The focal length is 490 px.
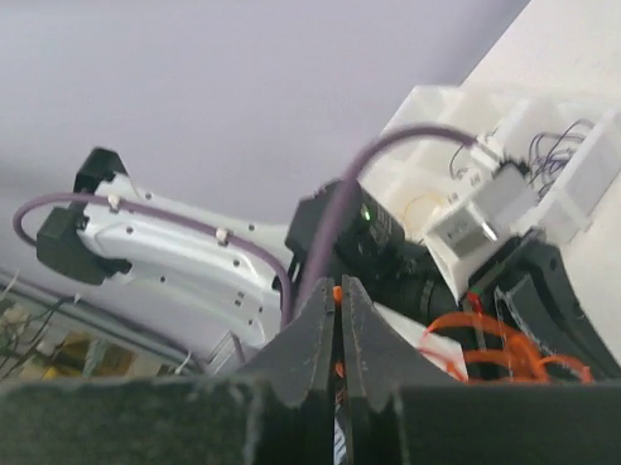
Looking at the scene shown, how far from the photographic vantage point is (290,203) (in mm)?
902

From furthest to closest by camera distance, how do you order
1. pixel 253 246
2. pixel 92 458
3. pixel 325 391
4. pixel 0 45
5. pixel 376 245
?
1. pixel 0 45
2. pixel 253 246
3. pixel 376 245
4. pixel 325 391
5. pixel 92 458

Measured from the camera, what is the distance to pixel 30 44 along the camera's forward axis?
0.679 m

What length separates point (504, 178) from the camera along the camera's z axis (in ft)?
0.791

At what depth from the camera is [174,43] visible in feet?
2.410

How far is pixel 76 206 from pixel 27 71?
388mm

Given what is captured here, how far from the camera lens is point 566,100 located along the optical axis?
590mm

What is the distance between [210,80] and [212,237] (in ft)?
1.459

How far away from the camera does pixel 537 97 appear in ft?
1.907

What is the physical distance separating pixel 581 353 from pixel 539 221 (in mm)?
241

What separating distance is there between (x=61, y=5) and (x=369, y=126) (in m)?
0.505

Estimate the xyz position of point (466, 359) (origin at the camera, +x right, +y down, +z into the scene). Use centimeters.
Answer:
(9.1, 7.4, 28.1)

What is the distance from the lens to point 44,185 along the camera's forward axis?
758mm

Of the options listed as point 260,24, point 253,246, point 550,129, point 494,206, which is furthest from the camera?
point 260,24

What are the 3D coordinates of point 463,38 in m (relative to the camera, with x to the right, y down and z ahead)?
(0.283, -0.359, 0.883)

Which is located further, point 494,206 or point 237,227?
point 237,227

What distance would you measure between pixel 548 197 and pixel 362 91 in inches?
17.99

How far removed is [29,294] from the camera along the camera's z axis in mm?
804

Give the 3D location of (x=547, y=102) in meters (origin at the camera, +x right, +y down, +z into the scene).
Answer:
(0.292, -0.161, 0.586)

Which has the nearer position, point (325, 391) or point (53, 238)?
point (325, 391)

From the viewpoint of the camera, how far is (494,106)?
0.708m

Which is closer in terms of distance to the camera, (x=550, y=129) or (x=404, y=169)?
(x=550, y=129)

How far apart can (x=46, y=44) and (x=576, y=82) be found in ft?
2.374
